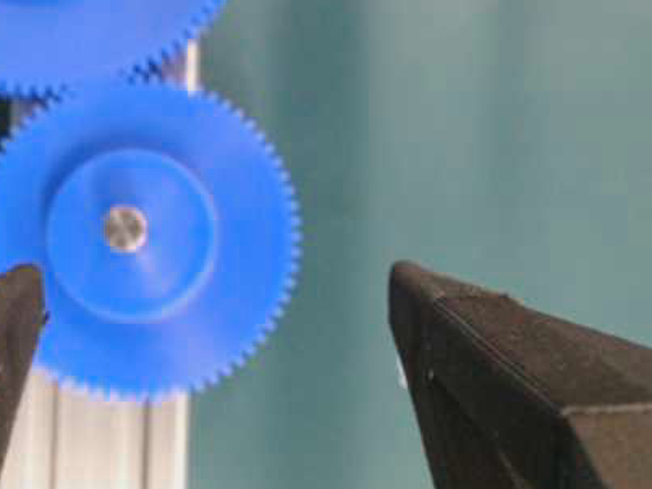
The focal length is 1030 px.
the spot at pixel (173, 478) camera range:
34 centimetres
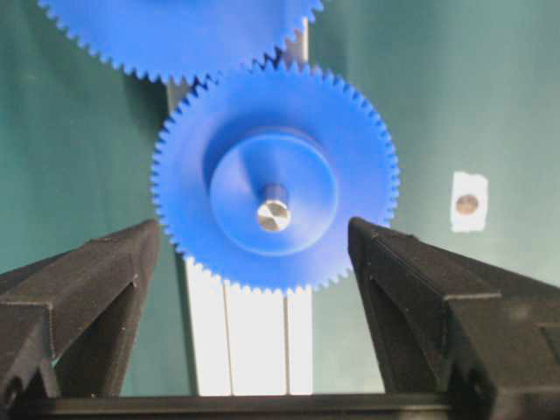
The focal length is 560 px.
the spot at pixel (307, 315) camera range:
29 centimetres
